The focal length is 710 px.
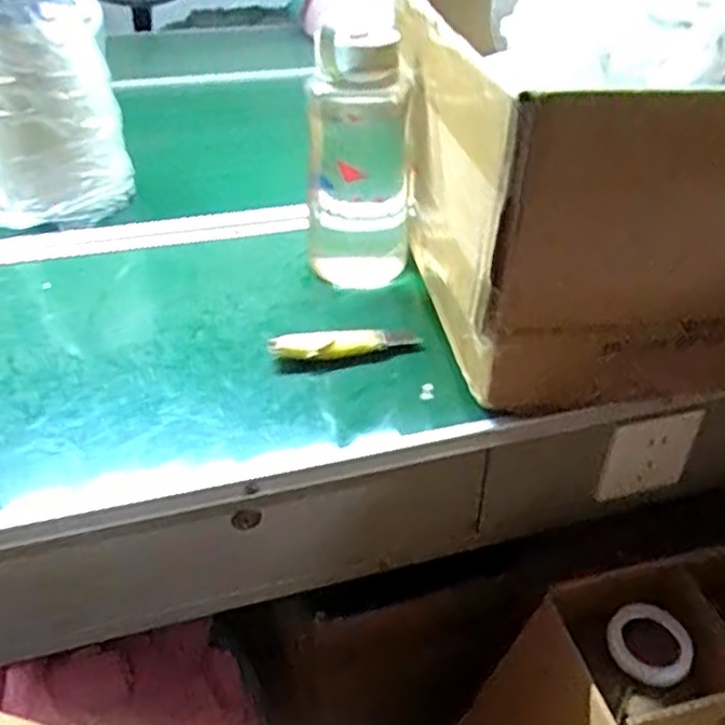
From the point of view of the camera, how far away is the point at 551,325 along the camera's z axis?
0.444 meters

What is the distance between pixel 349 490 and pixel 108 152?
0.464 metres

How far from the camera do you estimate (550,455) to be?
559mm

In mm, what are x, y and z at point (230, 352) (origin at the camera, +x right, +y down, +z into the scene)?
(-100, -8, 541)

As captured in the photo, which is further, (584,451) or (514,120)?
(584,451)

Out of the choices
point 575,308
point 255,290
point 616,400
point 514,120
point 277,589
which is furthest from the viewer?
point 255,290

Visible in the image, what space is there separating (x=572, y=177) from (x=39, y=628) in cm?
46.2

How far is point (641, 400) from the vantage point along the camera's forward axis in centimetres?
50.7

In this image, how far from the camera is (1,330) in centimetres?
56.3

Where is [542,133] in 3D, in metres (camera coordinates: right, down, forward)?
(0.096, -0.122, 0.379)

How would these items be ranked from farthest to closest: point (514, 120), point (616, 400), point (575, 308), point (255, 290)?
point (255, 290) → point (616, 400) → point (575, 308) → point (514, 120)

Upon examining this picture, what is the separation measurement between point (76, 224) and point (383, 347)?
36.7 centimetres

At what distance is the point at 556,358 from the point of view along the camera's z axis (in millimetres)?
461

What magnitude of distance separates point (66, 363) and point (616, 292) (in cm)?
38.4

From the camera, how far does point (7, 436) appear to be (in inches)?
18.27

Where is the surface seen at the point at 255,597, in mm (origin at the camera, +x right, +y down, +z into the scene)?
(-83, 180, 547)

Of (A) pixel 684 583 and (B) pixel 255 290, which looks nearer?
(A) pixel 684 583

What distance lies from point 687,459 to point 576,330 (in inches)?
9.45

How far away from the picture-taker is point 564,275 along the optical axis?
42.9 cm

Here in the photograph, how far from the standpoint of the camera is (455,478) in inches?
21.30

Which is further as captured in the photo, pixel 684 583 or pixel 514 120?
pixel 684 583

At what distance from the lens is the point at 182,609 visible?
1.750 feet

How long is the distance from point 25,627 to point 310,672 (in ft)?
0.850
